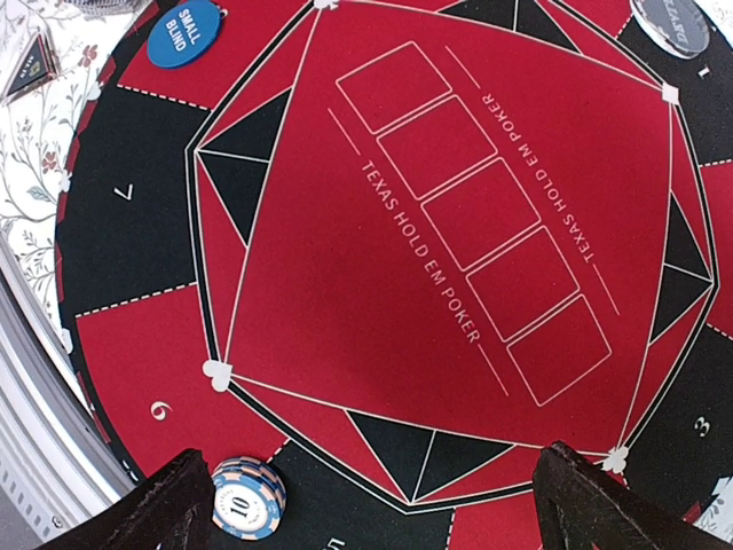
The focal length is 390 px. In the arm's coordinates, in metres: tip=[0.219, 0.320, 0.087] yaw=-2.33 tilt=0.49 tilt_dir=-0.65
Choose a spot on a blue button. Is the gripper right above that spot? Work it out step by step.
Blue button: pixel (184, 33)
Going straight down, the gripper lands at: (382, 397)
Error right in the picture ≈ -0.107 m
Error up in the picture ≈ 0.196 m
Picture right, in the arm's axes = (cos(yaw), sin(yaw)) = (cos(-2.33), sin(-2.33)) = (-0.688, -0.725)
Picture up, in the arm's axes = (-sin(yaw), cos(yaw)) = (0.725, -0.688)
Move = error right * picture right + error up * picture up = -0.107 * (-0.688, -0.725) + 0.196 * (0.725, -0.688) = (0.216, -0.057) m
New position = tip + move = (0.219, 0.320) + (0.216, -0.057) = (0.435, 0.263) m
Distance to move = sqrt(0.216^2 + (-0.057)^2) = 0.223 m
Lined up (within 0.02 m)? 0.223 >= 0.02, so no
